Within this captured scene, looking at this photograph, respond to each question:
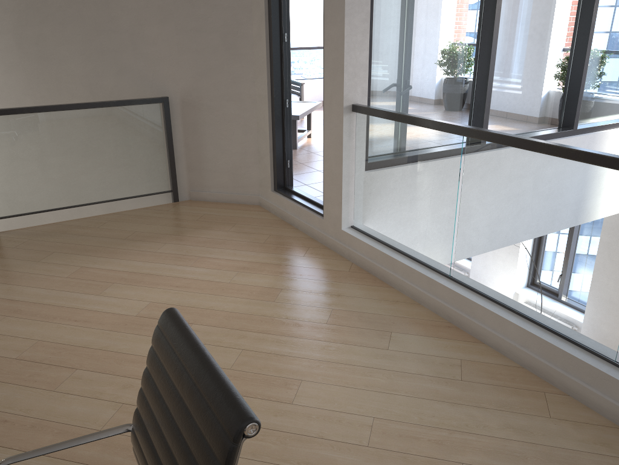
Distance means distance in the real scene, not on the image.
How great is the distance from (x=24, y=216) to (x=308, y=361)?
4522 millimetres

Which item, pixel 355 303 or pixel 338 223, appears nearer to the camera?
pixel 355 303

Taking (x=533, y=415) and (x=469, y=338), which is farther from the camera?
(x=469, y=338)

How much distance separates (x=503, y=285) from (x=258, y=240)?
6.77 ft

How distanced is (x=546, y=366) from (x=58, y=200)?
4.07 m

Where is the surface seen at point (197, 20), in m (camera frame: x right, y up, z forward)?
(-0.97, 1.84, 4.66)

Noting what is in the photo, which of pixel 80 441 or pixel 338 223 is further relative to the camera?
pixel 338 223

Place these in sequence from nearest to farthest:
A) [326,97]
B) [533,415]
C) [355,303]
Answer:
[533,415] → [355,303] → [326,97]

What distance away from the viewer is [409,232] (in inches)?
135

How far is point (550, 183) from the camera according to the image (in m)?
2.48

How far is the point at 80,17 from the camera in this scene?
4.92m

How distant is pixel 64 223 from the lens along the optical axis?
4.69 meters

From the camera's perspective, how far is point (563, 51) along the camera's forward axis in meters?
4.85

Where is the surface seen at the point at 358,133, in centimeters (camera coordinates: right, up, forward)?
(34, 68, 370)

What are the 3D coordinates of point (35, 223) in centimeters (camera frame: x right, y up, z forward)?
(-302, 10, 590)

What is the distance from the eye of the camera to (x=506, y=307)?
2.83 meters

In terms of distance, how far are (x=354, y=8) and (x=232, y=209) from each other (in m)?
2.23

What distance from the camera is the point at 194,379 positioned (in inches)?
41.5

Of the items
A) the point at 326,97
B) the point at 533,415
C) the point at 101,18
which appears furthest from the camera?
the point at 101,18

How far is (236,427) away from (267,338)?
6.80 feet

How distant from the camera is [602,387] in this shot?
2.34m

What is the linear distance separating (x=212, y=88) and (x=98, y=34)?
1.19 meters

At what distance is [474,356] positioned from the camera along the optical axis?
9.12ft
